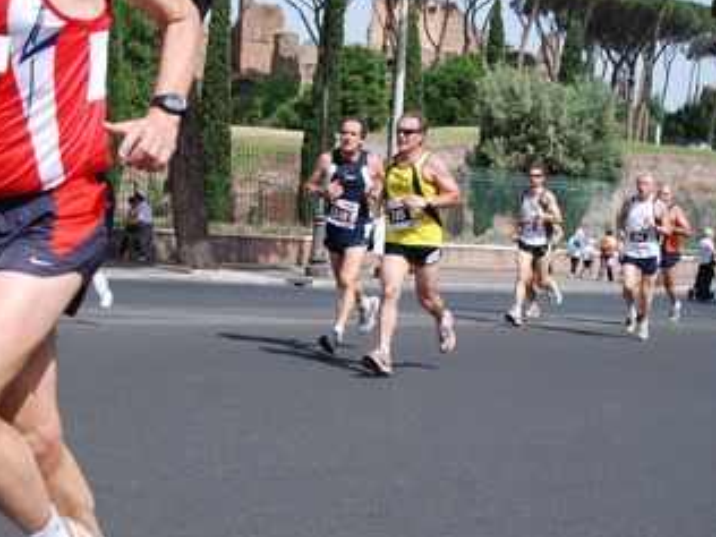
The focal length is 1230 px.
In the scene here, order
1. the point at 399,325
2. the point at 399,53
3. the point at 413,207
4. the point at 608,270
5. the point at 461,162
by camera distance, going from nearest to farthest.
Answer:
the point at 413,207, the point at 399,325, the point at 399,53, the point at 608,270, the point at 461,162

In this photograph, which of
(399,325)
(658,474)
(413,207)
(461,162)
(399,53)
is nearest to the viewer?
(658,474)

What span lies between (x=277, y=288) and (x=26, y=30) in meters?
16.7

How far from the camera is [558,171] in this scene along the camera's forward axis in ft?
147

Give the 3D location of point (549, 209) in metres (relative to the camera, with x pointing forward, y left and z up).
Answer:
(14.32, -2.21, 0.68)

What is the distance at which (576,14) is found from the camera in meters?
71.0

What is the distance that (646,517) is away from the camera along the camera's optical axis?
479 cm

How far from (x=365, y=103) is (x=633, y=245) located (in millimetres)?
51792

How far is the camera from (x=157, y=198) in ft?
108

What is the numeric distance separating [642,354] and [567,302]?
10058 millimetres

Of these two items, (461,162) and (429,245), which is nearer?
(429,245)

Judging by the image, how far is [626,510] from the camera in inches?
192

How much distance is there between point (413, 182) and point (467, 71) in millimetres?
57792

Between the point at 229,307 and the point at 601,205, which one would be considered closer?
the point at 229,307

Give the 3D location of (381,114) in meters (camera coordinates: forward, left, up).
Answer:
(65.47, -1.25, 8.19)

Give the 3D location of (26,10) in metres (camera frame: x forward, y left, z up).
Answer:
(2.71, 0.74, 0.58)

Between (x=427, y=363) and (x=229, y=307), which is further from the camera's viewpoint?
(x=229, y=307)

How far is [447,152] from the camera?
4751 centimetres

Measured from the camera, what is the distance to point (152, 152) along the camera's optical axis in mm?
2705

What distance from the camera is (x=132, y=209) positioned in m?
25.4

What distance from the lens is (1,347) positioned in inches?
101

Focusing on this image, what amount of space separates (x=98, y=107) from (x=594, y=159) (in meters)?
44.2

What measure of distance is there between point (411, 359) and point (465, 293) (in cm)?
1264
